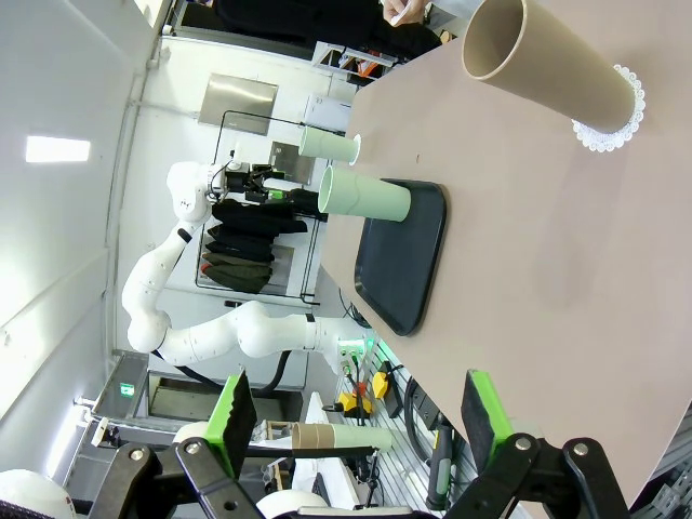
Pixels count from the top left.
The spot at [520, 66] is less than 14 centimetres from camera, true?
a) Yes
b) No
b
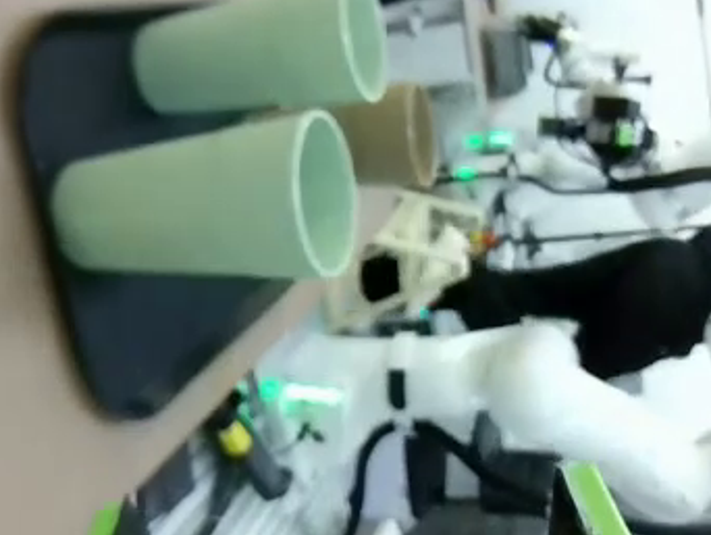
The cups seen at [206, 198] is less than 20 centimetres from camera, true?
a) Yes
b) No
b
